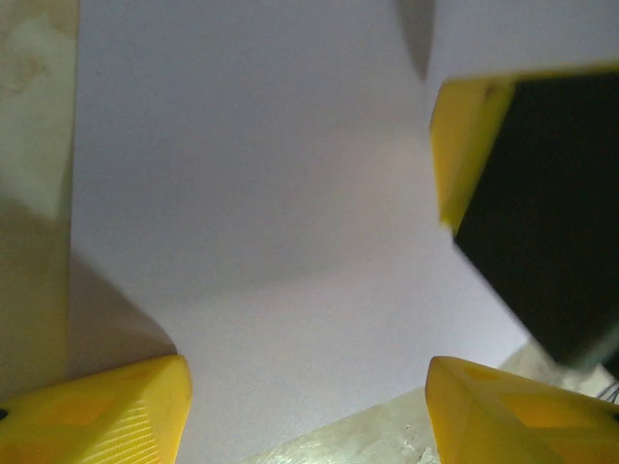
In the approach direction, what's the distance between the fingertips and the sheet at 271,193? 1.8 cm
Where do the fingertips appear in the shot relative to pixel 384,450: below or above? above
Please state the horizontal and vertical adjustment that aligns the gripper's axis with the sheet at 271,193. left by 0.9 cm; up by 4.0 cm
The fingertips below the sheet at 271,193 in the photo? yes
